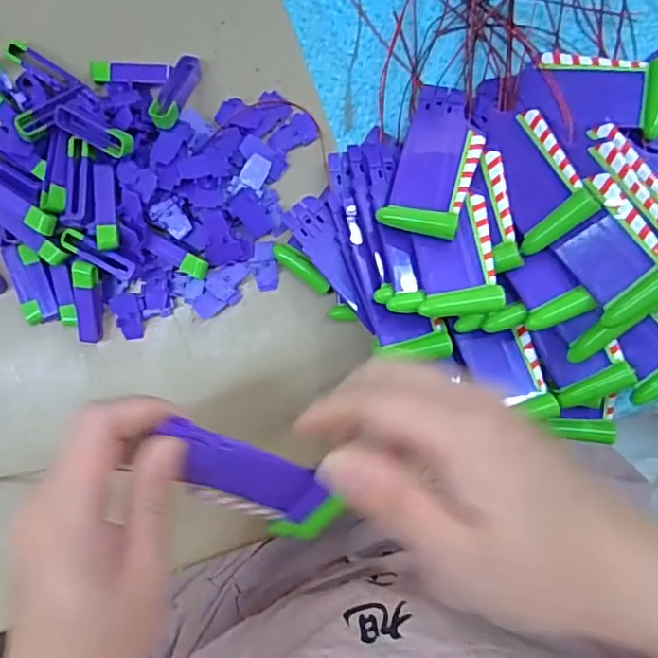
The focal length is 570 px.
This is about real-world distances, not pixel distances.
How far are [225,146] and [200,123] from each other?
0.70 inches

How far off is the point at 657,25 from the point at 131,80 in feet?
0.91

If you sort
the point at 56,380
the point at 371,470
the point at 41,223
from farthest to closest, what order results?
the point at 56,380, the point at 41,223, the point at 371,470

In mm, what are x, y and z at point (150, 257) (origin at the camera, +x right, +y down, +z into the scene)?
(-100, -40, 314)

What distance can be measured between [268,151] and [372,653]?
25.6cm

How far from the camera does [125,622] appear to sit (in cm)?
20.5

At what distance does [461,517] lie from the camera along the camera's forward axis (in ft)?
0.62

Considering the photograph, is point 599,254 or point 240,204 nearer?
point 599,254

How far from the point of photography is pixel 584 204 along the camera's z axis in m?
0.26

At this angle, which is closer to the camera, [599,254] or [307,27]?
[599,254]

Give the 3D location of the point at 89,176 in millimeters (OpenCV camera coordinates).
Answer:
(-126, -80, 296)

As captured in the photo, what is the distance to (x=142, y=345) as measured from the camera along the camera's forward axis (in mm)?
327

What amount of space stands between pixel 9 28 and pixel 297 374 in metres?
0.25

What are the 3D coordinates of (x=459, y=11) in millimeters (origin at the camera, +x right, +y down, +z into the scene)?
(68, -166, 306)

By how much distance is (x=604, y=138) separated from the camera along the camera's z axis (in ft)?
0.89

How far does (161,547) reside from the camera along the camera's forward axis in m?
0.22

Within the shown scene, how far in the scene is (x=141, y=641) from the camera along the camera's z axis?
0.21m

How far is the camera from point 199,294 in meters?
0.32

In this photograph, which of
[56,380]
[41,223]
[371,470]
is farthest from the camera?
[56,380]

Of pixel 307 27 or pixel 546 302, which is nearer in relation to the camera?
pixel 546 302

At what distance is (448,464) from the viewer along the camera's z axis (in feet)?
0.64

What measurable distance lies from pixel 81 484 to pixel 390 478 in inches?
4.27

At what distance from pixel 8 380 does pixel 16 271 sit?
2.63 inches
